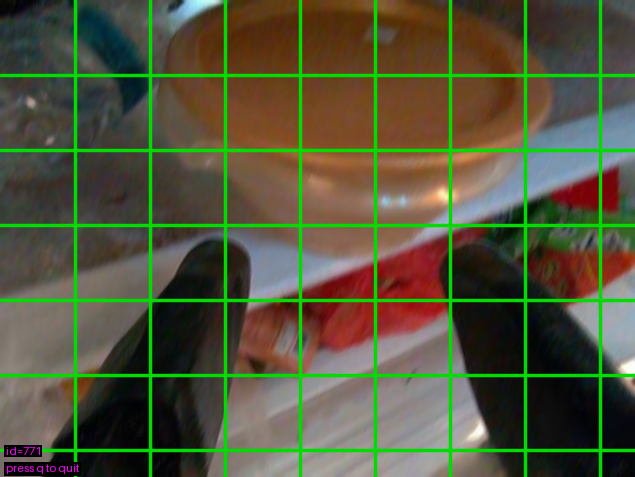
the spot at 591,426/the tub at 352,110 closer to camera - The spot at 591,426
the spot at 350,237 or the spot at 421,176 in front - The spot at 421,176
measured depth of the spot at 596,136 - 9.2in
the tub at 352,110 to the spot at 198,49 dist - 2.3in
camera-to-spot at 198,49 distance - 5.4in
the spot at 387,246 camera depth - 6.5in
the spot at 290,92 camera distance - 5.1in
